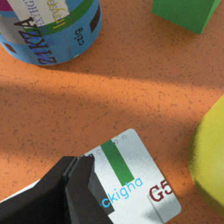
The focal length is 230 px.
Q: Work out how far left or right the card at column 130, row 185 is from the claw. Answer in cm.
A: 2.4 cm to the right, more or less.
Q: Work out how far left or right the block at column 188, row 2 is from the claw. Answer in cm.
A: 6.2 cm to the right, more or less.
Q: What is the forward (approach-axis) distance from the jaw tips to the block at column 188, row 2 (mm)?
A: 53 mm in the pointing direction.
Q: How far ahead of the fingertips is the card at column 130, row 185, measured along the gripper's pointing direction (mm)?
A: Approximately 19 mm.
